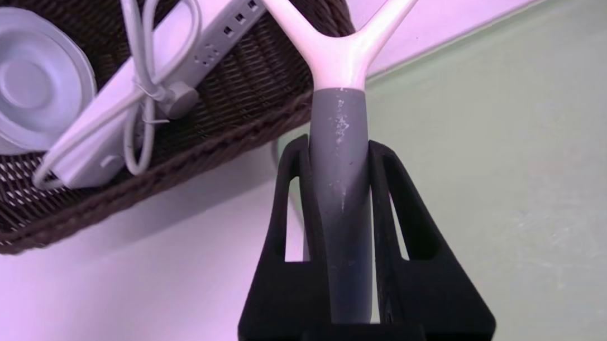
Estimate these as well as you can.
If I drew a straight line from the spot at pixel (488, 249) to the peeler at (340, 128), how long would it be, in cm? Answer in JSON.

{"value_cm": 21.9}

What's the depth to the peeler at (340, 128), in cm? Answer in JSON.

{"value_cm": 11.7}

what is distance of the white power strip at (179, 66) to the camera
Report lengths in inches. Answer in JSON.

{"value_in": 10.2}

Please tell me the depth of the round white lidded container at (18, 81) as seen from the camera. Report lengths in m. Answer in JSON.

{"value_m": 0.260}

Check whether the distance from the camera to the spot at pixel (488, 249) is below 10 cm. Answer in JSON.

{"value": false}

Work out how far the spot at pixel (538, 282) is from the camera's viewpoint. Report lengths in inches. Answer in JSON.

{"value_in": 10.5}

